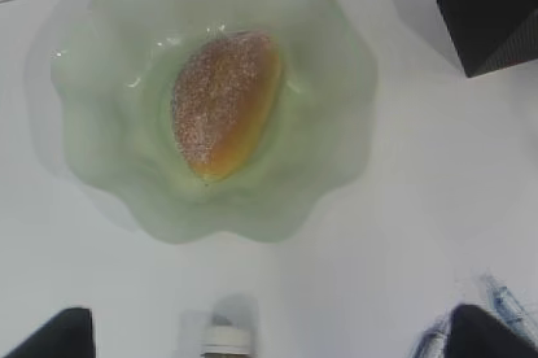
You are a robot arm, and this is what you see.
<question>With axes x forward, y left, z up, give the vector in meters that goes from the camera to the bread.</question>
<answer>0.415, 0.023, 0.042</answer>
